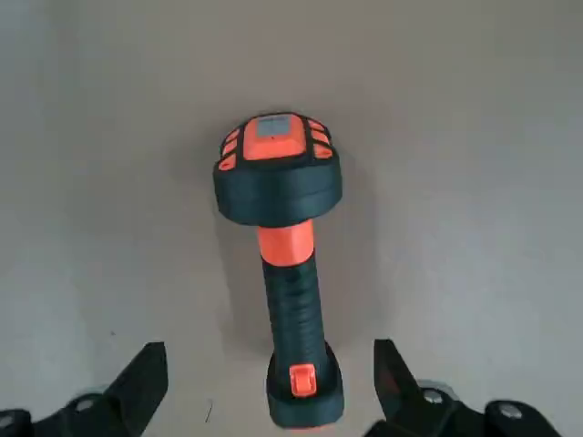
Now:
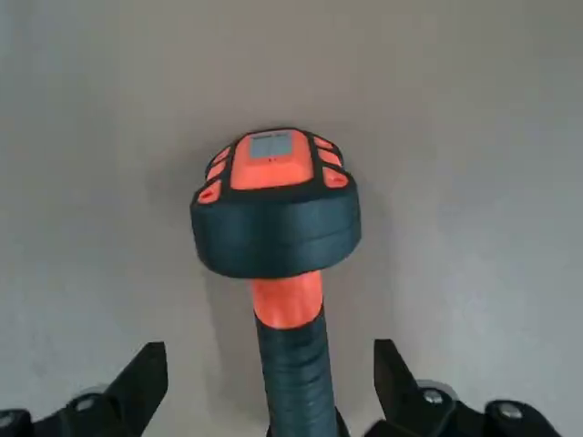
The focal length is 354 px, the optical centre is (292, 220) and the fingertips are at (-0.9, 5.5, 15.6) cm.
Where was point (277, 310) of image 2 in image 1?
[278, 251]
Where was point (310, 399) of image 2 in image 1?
[304, 320]
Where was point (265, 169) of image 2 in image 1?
[269, 145]
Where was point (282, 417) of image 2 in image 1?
[283, 335]
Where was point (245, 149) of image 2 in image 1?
[252, 130]
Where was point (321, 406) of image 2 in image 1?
[313, 326]
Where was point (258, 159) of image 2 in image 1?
[263, 137]
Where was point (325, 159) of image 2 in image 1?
[316, 138]
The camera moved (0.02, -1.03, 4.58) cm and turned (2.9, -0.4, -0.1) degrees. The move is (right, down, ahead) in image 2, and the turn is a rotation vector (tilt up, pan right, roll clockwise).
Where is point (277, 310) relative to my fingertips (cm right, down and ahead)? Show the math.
In image 1: (278, 251)
Lens distortion: small
Without the rotation = (278, 251) rotated by (-2.9, 0.4, 0.1) degrees = (280, 269)
Parallax in y = 269 - 310 = -41 px
Pixels from centre = 269 - 220 = 49 px
Depth = (focal length * move down - pixels from centre * move ahead) / parallax = (354 * (-1.03) - 49 * 4.58) / (-41) = (-364.62 - 224.42) / (-41) = -589.04 / (-41) = 14.4 cm
Right of the camera = (x - centre x) * depth / focal length = (277 - 292) * 14.4 / 354 = -0.6 cm
Down from the camera = (y - centre y) * depth / focal length = (310 - 220) * 14.4 / 354 = 3.7 cm
From the fingertips = (right, down, depth) - fingertips = (-0.6, 3.7, 14.4) - (-0.9, 5.5, 15.6) = (0.3, -1.8, -1.2) cm
Between the fingers? no
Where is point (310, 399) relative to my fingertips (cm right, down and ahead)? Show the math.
In image 1: (304, 320)
Lens distortion: small
Without the rotation = (304, 320) rotated by (-2.9, 0.4, 0.1) degrees = (306, 340)
Parallax in y = 340 - 399 = -59 px
Pixels from centre = 340 - 220 = 120 px
Depth = (focal length * move down - pixels from centre * move ahead) / parallax = (354 * (-1.03) - 120 * 4.58) / (-59) = (-364.62 - 549.6) / (-59) = -914.22 / (-59) = 15.5 cm
Right of the camera = (x - centre x) * depth / focal length = (310 - 292) * 15.5 / 354 = 0.8 cm
Down from the camera = (y - centre y) * depth / focal length = (399 - 220) * 15.5 / 354 = 7.8 cm
From the fingertips = (right, down, depth) - fingertips = (0.8, 7.8, 15.5) - (-0.9, 5.5, 15.6) = (1.7, 2.3, -0.1) cm
Between the fingers? no
